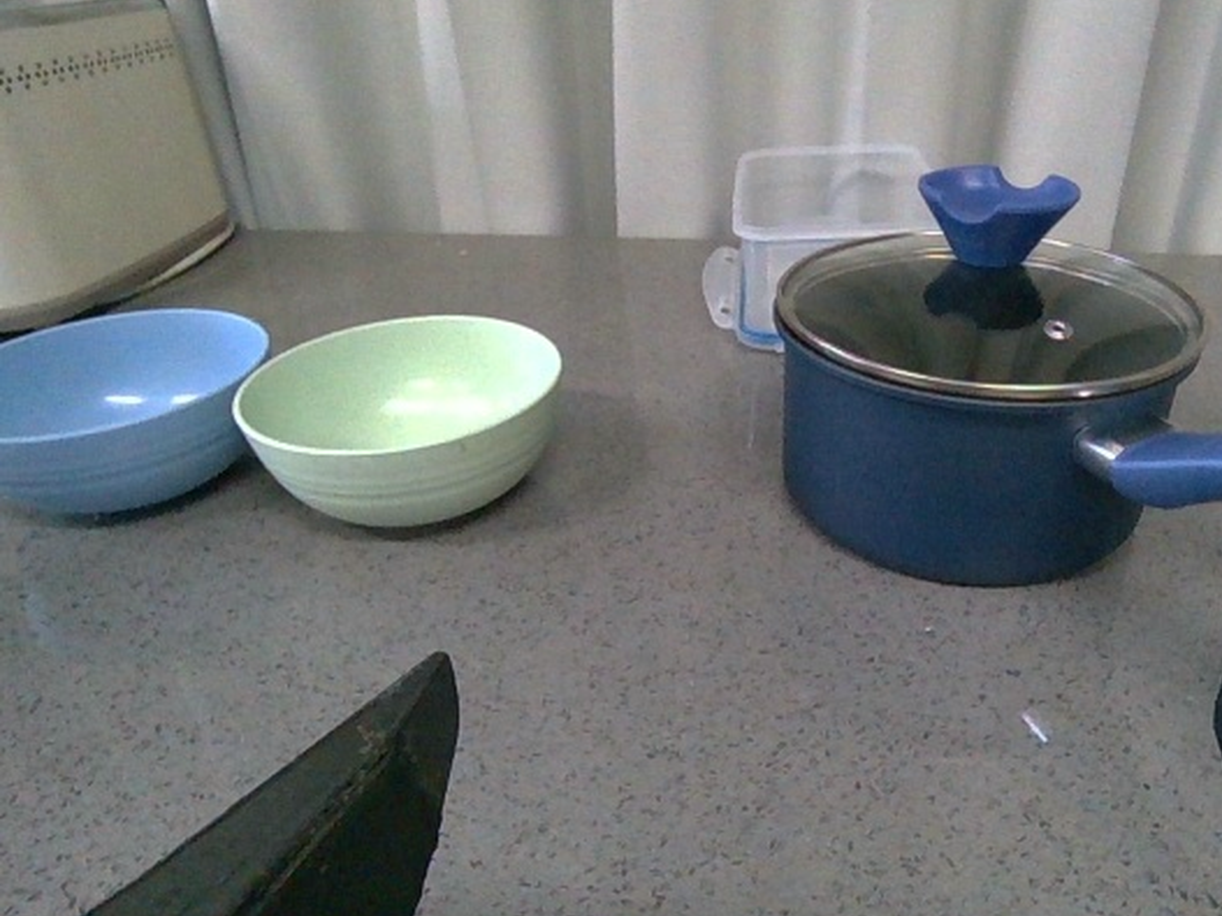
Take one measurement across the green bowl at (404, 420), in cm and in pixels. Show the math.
True size ~ 12.6 cm
Edge pixels: (237, 420), (553, 420)
Size in the image = 553 - 237 = 316 px
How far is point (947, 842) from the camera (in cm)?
26.0
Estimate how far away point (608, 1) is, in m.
0.668
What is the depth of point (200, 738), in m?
0.295
